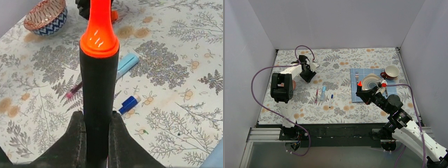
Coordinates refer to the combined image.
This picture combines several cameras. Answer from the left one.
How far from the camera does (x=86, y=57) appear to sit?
4.03 inches

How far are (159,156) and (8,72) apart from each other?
1.419 ft

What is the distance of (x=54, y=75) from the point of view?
555 mm

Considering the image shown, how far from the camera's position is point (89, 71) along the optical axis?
10.6cm

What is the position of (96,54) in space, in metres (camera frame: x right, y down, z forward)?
(-0.006, -0.011, 0.101)

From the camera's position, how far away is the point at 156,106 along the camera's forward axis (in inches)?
16.28

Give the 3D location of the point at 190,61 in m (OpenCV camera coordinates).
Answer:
(0.131, -0.037, 0.442)

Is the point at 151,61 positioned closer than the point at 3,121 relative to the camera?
Yes

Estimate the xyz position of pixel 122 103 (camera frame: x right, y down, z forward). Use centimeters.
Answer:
(1.8, 3.2, 42.5)

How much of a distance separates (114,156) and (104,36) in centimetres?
4.5

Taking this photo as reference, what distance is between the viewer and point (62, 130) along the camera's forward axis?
0.46 meters

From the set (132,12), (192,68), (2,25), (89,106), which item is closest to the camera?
(89,106)

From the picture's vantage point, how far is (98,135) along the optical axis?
12.4 cm

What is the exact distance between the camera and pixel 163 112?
40.2 cm

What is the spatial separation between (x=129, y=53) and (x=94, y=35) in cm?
41.3

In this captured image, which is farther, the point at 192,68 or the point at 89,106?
the point at 192,68

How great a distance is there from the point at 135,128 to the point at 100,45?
0.32 meters

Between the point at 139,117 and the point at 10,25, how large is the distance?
1.899 feet

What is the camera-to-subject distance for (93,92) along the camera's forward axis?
0.11 m

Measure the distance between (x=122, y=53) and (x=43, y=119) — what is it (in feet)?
0.65

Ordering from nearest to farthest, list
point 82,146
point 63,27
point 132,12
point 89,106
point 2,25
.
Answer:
point 82,146, point 89,106, point 132,12, point 63,27, point 2,25

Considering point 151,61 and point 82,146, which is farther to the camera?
point 151,61

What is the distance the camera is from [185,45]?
1.532ft
